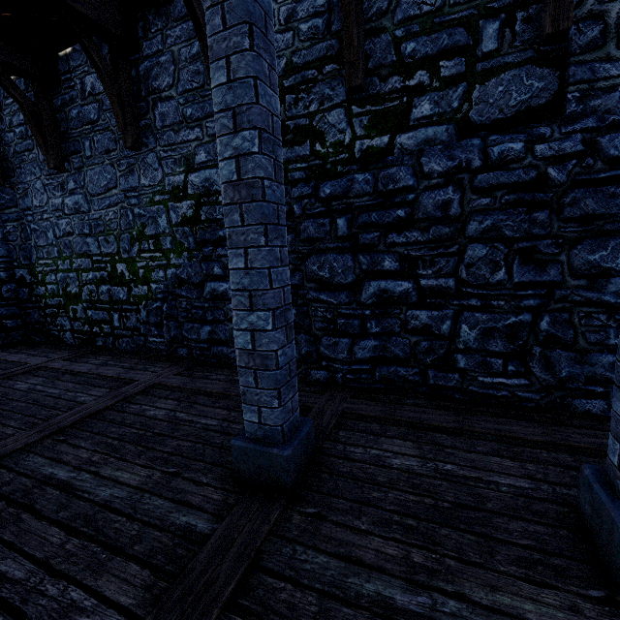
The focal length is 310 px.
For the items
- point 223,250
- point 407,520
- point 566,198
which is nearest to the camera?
point 407,520

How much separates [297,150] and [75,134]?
5.03m

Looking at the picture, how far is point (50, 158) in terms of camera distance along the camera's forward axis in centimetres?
616

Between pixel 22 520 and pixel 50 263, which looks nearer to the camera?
pixel 22 520

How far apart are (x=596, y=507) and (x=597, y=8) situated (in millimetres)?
4451

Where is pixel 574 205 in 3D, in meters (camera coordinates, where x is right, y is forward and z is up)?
(2.64, 3.09, 1.04)

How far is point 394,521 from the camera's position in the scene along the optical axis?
2.14 meters

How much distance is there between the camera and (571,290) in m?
3.16

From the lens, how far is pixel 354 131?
13.9ft

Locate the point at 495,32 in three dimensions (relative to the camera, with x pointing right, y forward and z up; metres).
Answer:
(2.07, 3.46, 3.10)

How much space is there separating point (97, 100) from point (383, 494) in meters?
7.91

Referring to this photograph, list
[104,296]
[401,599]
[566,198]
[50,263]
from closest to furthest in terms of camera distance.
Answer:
1. [401,599]
2. [566,198]
3. [104,296]
4. [50,263]

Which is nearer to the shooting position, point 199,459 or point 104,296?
point 199,459

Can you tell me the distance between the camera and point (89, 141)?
20.2 ft

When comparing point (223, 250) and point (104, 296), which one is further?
point (104, 296)

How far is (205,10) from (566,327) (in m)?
4.14

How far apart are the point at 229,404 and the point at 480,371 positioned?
3.09m

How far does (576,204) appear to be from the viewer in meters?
3.08

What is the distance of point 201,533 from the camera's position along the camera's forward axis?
2137 mm

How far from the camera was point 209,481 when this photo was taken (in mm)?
2629

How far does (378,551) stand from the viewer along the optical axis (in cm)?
193

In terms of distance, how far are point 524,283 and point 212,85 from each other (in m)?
3.42

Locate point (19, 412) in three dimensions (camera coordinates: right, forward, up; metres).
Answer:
(-3.88, 4.14, -1.37)
